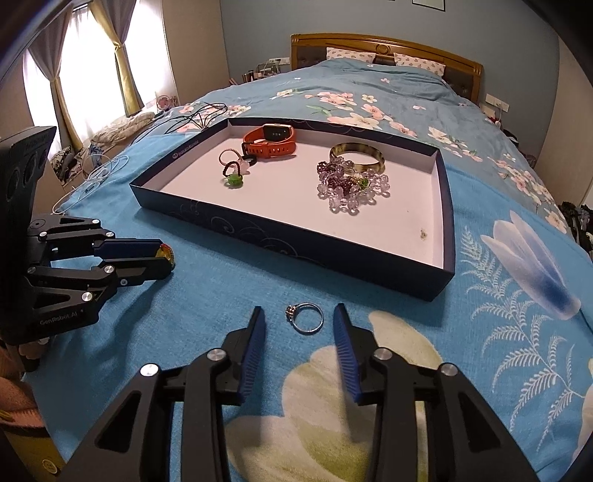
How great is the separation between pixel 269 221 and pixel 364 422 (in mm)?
124

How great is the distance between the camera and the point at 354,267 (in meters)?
0.134

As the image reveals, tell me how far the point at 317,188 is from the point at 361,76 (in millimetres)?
1416

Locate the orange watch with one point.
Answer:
(272, 143)

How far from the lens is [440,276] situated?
0.350 feet

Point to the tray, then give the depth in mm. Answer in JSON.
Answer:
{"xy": [297, 248], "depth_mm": 144}

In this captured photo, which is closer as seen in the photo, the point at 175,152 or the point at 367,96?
the point at 175,152

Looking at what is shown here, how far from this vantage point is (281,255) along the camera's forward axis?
0.513 ft

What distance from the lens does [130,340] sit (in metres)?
0.118

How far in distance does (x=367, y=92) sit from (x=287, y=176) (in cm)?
83.4

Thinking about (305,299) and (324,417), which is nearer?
(324,417)

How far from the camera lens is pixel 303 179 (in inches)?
8.36

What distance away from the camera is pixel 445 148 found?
1.500 feet

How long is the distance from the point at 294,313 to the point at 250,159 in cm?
19.7

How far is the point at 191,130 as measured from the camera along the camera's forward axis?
2.122ft

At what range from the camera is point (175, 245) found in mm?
170

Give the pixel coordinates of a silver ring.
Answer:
(305, 318)

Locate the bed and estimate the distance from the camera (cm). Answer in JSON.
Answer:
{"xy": [222, 297], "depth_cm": 13.9}

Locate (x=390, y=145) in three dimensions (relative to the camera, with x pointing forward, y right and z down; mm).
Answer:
(227, 108, -130)

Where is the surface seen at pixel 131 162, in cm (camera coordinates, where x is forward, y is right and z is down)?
(31.0, -30.7, -17.5)
